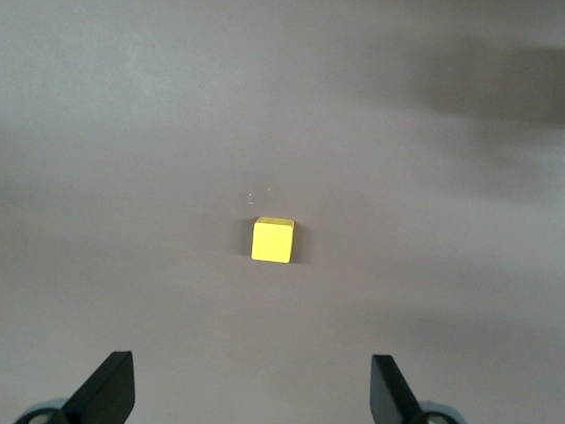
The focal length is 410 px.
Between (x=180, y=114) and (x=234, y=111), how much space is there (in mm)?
77

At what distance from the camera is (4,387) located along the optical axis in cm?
65.1

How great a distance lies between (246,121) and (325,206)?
16.0 cm

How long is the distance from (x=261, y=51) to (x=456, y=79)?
0.848 ft

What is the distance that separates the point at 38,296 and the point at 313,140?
1.586 ft

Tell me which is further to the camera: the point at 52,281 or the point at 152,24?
the point at 52,281

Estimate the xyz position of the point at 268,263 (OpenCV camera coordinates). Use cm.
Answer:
(-2.0, 7.4, 58.3)

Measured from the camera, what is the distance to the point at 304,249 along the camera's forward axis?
0.575 m

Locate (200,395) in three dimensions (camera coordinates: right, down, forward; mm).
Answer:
(-128, 285, 623)

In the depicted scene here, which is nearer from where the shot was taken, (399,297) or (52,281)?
(399,297)

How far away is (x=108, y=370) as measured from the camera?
0.132 metres

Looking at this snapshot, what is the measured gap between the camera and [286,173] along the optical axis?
1.842ft

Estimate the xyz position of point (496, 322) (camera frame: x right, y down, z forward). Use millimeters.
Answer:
(303, 157, 568)

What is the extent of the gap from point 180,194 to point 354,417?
1.388 feet

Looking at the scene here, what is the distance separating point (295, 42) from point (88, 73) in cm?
29.1

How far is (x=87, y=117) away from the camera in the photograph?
1.880 feet

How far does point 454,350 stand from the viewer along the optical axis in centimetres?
57.9

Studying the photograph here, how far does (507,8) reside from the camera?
507mm

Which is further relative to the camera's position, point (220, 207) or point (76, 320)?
point (76, 320)

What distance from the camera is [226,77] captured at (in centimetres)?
54.9

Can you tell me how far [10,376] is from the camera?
64.7 centimetres
